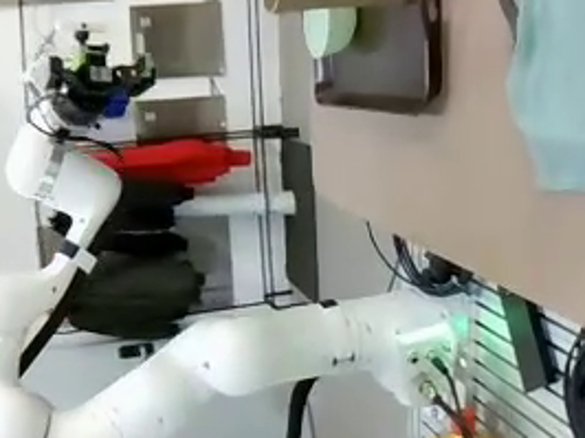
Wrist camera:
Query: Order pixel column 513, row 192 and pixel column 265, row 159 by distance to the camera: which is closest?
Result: Pixel column 513, row 192 is closer to the camera.
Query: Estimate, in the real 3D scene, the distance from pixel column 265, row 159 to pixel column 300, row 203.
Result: It comes to 0.41m.
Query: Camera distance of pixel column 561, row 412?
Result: 0.91m or so.
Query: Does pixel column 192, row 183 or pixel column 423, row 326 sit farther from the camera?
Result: The more distant is pixel column 192, row 183.
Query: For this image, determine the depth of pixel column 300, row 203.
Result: The camera is 4.51m from pixel column 300, row 203.
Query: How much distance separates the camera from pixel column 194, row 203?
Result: Estimated at 4.69m.
